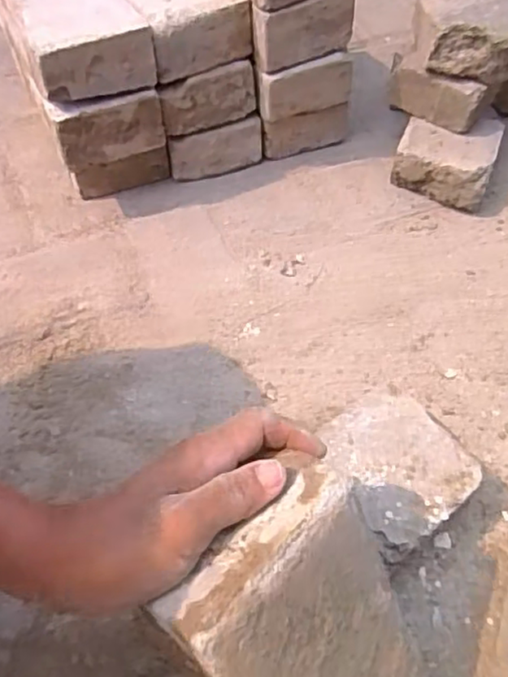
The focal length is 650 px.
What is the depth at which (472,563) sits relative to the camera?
501 mm

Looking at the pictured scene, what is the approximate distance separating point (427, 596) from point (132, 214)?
1.529 feet

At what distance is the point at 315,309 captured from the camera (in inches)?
25.06

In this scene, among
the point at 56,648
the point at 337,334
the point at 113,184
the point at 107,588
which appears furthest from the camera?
the point at 113,184

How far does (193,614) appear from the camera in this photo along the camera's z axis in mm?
284

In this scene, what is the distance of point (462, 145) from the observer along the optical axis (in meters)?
0.681

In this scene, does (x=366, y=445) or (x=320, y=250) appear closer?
(x=366, y=445)

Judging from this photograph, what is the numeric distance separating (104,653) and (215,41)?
0.528 metres

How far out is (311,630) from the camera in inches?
12.42

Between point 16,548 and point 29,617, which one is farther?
point 29,617

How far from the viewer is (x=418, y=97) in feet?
2.239

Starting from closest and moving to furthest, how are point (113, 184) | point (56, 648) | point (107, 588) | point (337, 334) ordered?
point (107, 588) → point (56, 648) → point (337, 334) → point (113, 184)

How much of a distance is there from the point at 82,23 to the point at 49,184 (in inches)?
8.48

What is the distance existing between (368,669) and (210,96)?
1.716ft

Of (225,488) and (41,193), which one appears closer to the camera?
(225,488)

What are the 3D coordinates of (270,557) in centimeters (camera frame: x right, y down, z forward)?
(0.8, 9.7, 29.8)

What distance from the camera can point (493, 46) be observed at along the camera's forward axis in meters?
0.611

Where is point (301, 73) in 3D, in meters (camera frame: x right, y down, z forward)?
(0.050, -0.276, 0.654)

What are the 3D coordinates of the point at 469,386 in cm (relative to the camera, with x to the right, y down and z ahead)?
(19.6, 4.2, 58.7)

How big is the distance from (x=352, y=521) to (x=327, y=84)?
50.6 centimetres

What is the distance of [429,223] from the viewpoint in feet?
2.310

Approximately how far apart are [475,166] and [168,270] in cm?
33.9

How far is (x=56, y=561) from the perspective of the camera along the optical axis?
0.961ft
